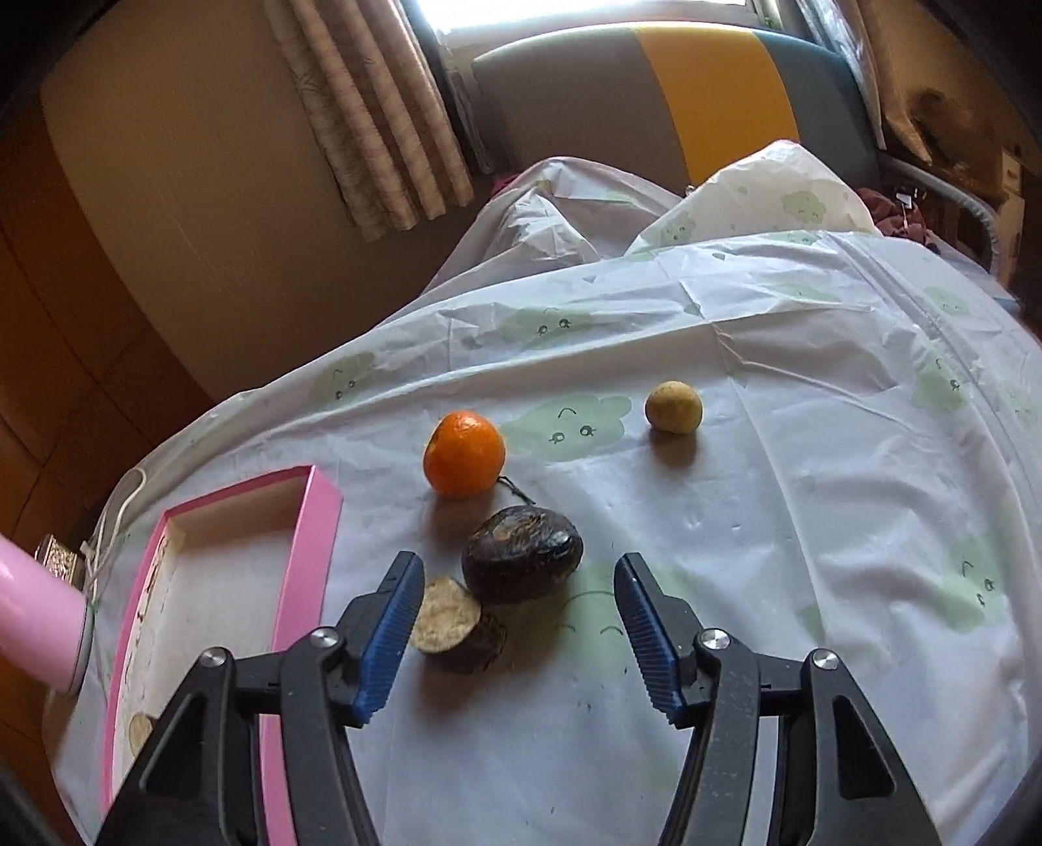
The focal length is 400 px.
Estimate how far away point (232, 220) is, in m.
0.859
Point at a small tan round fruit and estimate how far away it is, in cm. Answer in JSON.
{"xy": [671, 409], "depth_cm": 16.8}
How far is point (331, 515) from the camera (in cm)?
20.5
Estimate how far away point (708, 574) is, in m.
0.134
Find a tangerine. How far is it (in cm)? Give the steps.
Location: (464, 456)
Edge pixels: (445, 496), (484, 418)
Size in pixels = √((484 - 445)² + (496 - 418)²) = 87 px
True size ≈ 4.0 cm
Distance = focal length · true size / size in pixels = 400 · 4.0 / 87 = 18.4 cm
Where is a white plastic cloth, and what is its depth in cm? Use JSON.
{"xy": [852, 498], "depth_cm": 12.7}
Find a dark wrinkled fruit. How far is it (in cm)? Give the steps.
Location: (522, 550)
Edge pixels: (476, 596), (561, 515)
Size in pixels = √((561 - 476)² + (596 - 515)²) = 117 px
True size ≈ 4.2 cm
Distance = focal length · true size / size in pixels = 400 · 4.2 / 117 = 14.4 cm
